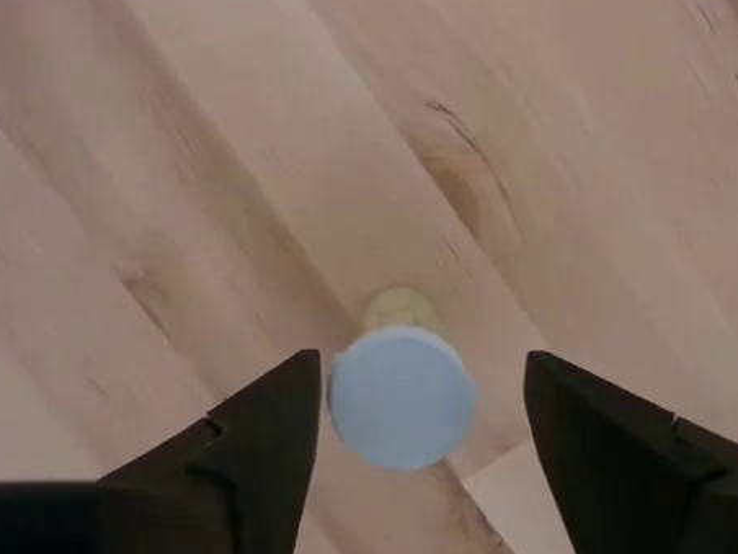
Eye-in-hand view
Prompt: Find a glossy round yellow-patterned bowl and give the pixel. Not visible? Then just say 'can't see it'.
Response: can't see it

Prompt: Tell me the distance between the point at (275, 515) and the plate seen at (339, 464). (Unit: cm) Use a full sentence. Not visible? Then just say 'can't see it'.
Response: can't see it

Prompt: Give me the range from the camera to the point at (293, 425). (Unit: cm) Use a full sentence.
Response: The point at (293, 425) lies at roughly 8.1 centimetres from the camera.

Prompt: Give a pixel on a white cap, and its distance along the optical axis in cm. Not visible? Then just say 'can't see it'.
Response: (400, 397), 9.2 centimetres

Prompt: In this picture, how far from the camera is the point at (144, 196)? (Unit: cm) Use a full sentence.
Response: The photo places the point at (144, 196) at a depth of 15.2 centimetres.

